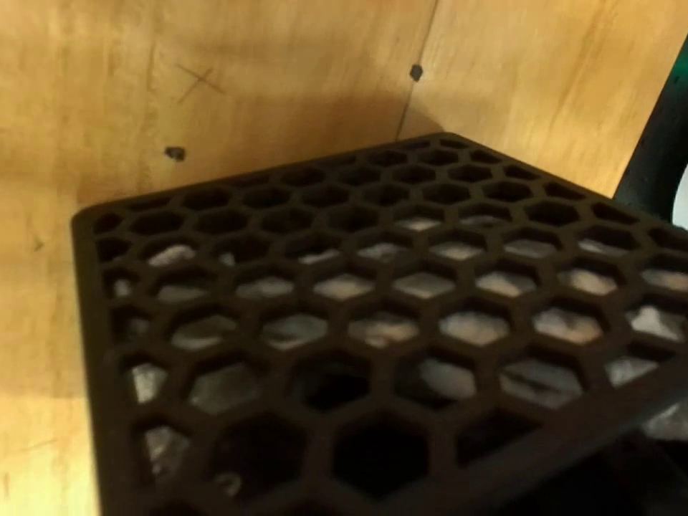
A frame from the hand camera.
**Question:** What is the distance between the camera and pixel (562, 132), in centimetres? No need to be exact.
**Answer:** 23 centimetres

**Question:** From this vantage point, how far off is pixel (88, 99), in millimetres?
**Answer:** 149 millimetres

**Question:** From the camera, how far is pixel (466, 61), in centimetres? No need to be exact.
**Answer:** 20 centimetres

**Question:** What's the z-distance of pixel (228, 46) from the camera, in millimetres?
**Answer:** 158 millimetres

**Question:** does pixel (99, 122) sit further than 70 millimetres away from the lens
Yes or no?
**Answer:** Yes

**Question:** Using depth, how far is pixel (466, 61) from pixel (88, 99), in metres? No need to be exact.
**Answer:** 0.13 metres

